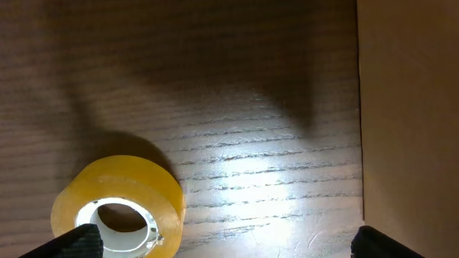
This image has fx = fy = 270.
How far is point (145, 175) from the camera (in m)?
0.108
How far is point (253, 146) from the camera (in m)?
0.120
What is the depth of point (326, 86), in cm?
11.1
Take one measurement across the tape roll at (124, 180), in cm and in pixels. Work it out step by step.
Real size: about 5.3 cm
Edges: (78, 175), (172, 256)
Size in the image = sqrt((172 - 78)^2 + (256 - 175)^2) = 124 px
